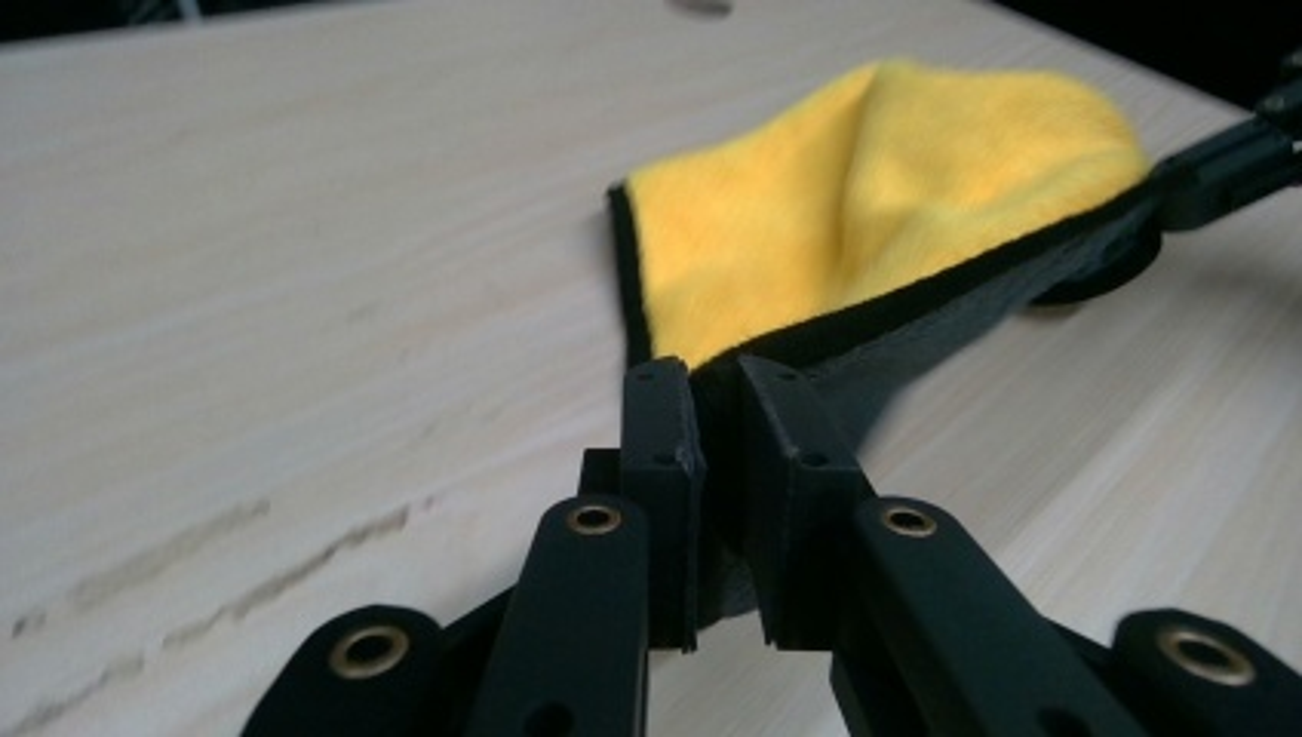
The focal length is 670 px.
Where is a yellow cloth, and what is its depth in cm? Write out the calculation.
Position in the image: (928, 161)
Edges: (642, 276), (1094, 90)
Size in pixels = √((1094 - 642)² + (276 - 90)²) = 489 px
Physical size ≈ 20.2 cm
Distance = focal length × physical size / size in pixels = 670 × 20.2 / 489 = 27.7 cm
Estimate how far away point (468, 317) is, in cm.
24.0
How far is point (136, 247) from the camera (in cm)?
24.4
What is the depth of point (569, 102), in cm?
35.5
